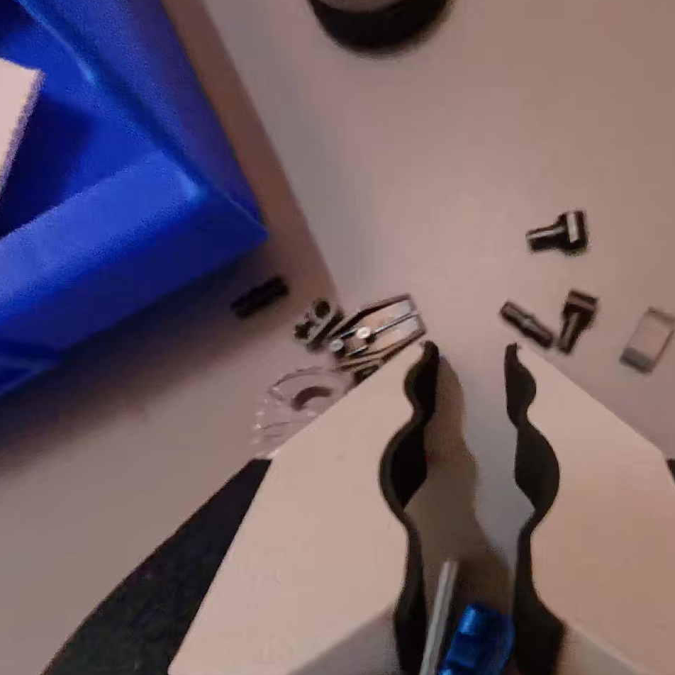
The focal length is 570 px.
Tell me how much more distant point column 65, row 573 is than point column 452, row 573. (Unit: inches) Just the number. 1.6
Give the depth of point column 612, row 341 relative to the camera. (Unit: inches) Just the number. 5.6
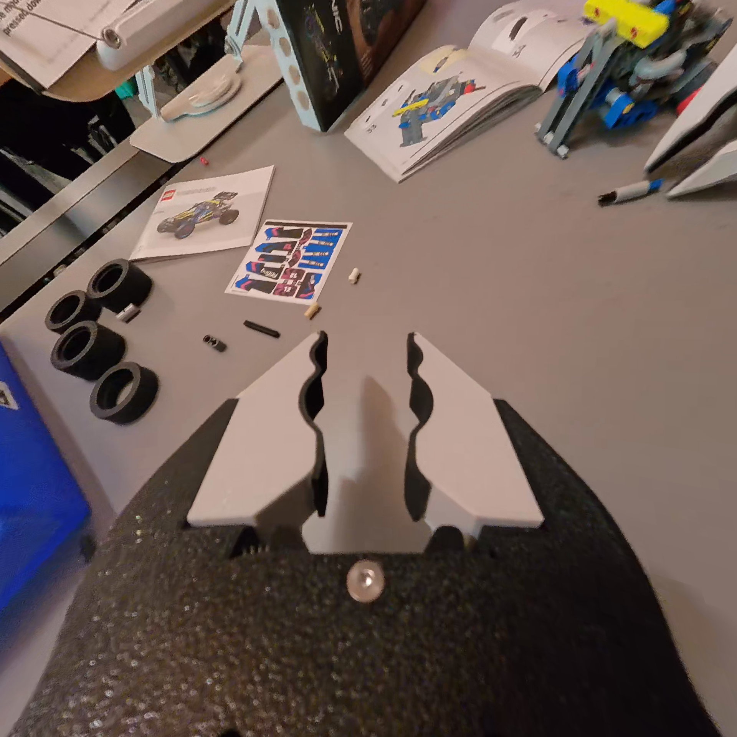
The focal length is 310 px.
Tell me how much more distant point column 36, row 129 is than point column 100, row 10. (Unit: inches) Just the number. 39.8
Give the depth of point column 415, row 300 relative to the camera. (Unit: inches) Just the number. 7.8
